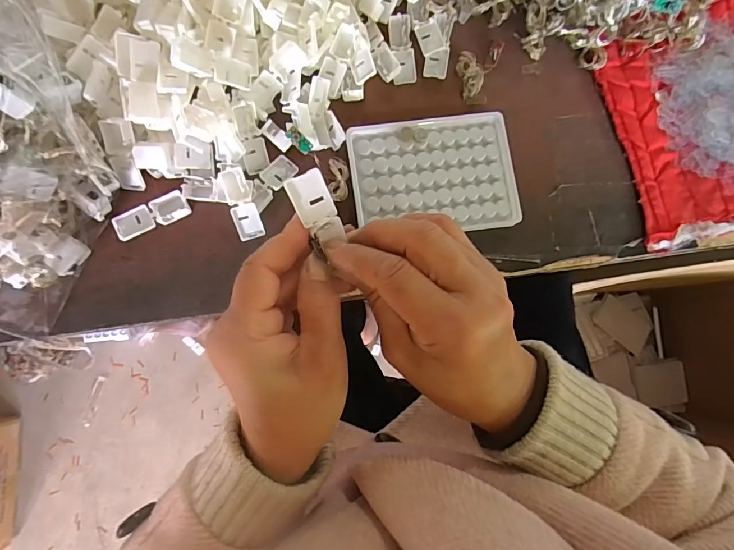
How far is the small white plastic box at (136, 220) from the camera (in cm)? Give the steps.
Edge pixels: (115, 231), (152, 214)
Actual size ≈ 3.2 cm
Size in the image = √((152 − 115)² + (231 − 214)²) = 41 px
Focal length ≈ 430 px
Depth = focal length × actual size ÷ size in the image = 430 × 3.2 ÷ 41 = 33.6 cm
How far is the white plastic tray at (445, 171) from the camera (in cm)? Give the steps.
Edge pixels: (350, 171), (514, 171)
Actual size ≈ 13.5 cm
Size in the image = 514 − 350 = 164 px
Depth = focal length × actual size ÷ size in the image = 430 × 13.5 ÷ 164 = 35.4 cm
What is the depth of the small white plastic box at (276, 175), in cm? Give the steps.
Edge pixels: (265, 185), (292, 161)
Actual size ≈ 2.9 cm
Size in the image = √((292 − 265)² + (185 − 161)²) = 36 px
Depth = focal length × actual size ÷ size in the image = 430 × 2.9 ÷ 36 = 34.6 cm
